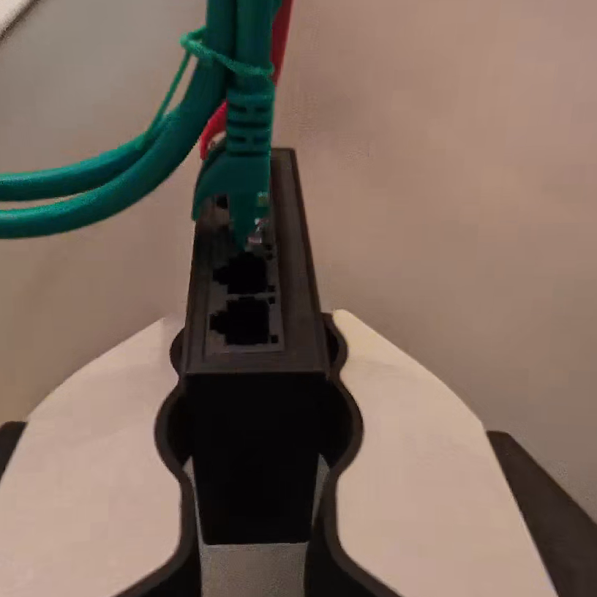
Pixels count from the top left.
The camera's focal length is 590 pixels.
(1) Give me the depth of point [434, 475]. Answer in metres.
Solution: 0.084 m.
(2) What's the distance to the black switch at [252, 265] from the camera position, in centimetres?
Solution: 12.0 cm.
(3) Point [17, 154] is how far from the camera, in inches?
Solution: 11.9 in.
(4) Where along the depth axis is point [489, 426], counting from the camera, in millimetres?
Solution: 172 mm.
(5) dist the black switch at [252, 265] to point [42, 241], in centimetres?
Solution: 18.8 cm.
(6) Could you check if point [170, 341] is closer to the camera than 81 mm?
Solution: No.
